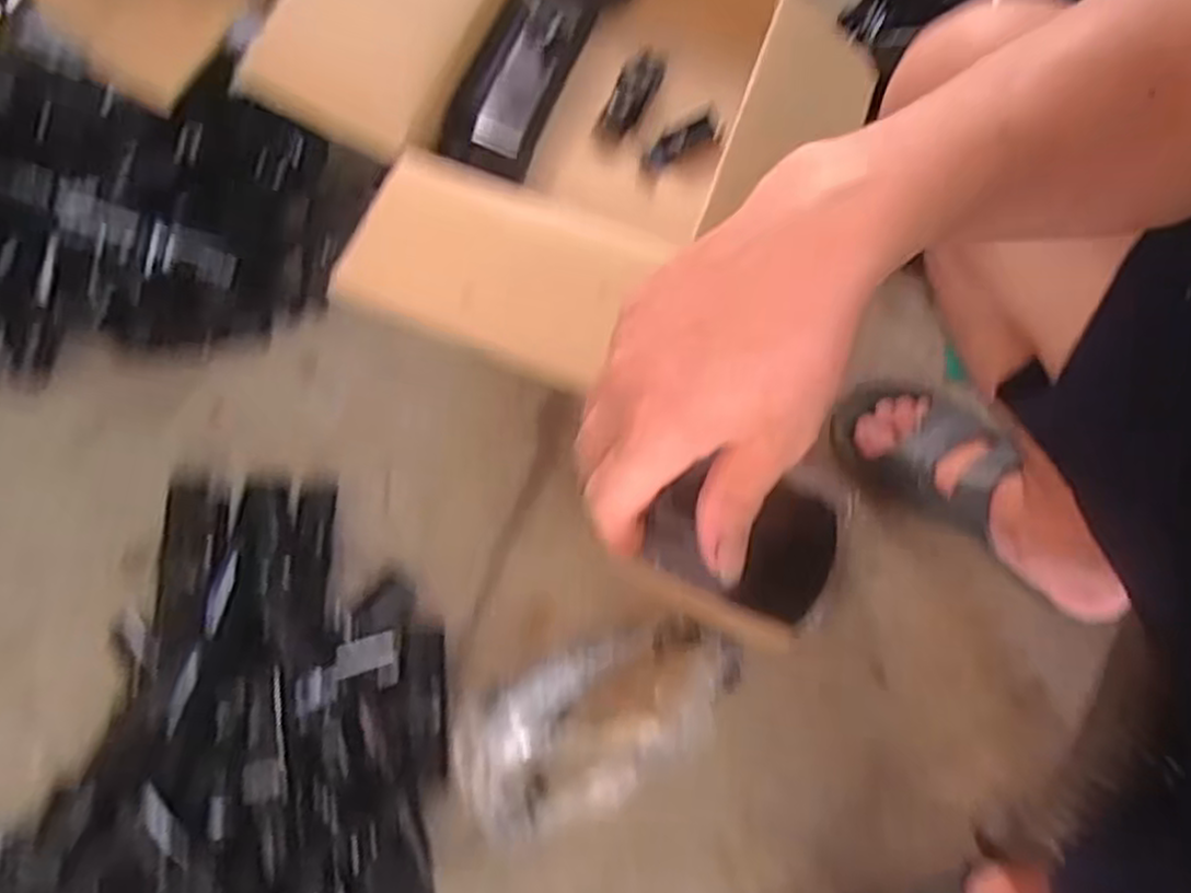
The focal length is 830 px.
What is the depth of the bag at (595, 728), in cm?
65.5
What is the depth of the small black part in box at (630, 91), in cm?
77.5
